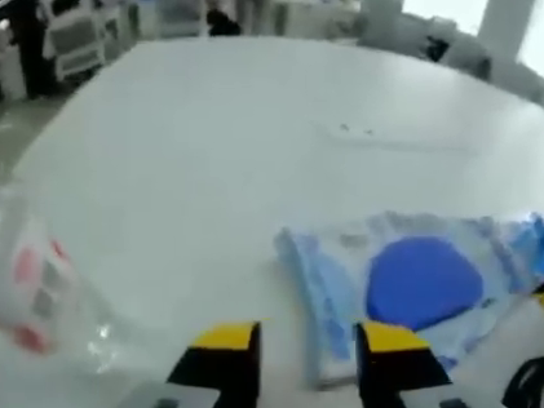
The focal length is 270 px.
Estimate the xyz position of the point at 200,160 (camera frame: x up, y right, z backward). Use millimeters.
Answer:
(45, -75, -281)

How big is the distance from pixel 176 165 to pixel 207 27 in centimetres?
212.7

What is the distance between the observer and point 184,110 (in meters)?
0.361

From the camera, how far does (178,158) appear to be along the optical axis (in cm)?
28.3

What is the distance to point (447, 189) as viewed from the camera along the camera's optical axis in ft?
0.915

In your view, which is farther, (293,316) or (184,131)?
(184,131)

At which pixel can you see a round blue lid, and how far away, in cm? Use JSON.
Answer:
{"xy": [423, 282], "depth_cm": 17.6}

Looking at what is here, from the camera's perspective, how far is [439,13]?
2405mm

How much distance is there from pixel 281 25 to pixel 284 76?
2.449 metres

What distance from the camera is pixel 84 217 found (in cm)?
21.8

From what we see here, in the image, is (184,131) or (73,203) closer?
(73,203)

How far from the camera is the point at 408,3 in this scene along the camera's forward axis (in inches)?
114.54

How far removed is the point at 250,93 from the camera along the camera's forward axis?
0.407 metres

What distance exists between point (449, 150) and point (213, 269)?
366 mm

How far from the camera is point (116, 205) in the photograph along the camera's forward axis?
0.231 metres

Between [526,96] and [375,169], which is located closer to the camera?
[375,169]

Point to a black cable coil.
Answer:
[539,387]

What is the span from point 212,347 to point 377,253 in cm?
14.6

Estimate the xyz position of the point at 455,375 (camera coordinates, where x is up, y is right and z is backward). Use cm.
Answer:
(-12.3, 12.7, -13.4)
